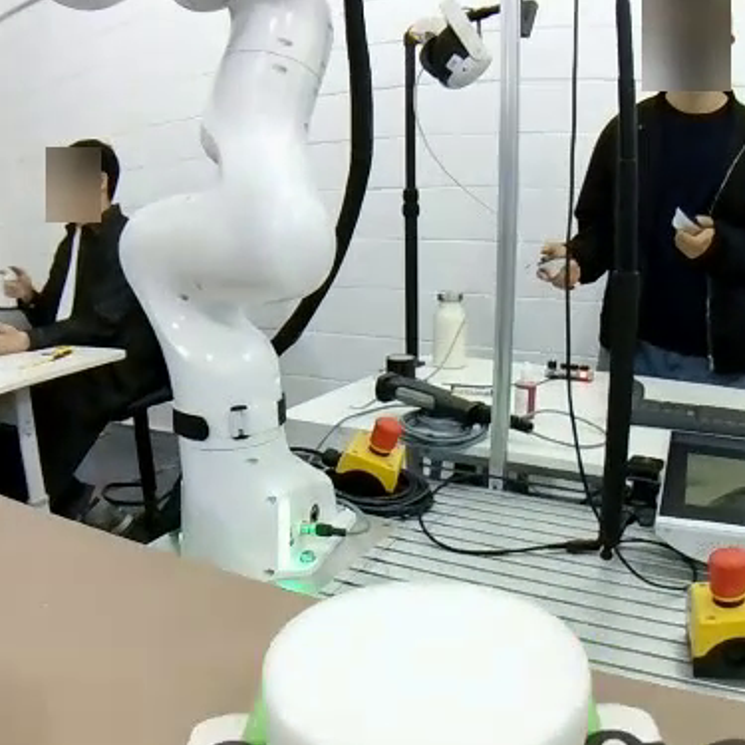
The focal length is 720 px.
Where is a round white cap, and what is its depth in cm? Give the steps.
Position in the image: (426, 706)
Edges: (267, 713), (589, 713)
Span in the image = 589 - 267 = 322 px
Real span ≈ 4.7 cm
Depth = focal length · real span / span in the image = 720 · 4.7 / 322 = 10.5 cm
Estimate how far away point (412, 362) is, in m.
1.243
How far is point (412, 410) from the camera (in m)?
1.141
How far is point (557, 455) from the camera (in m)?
0.970
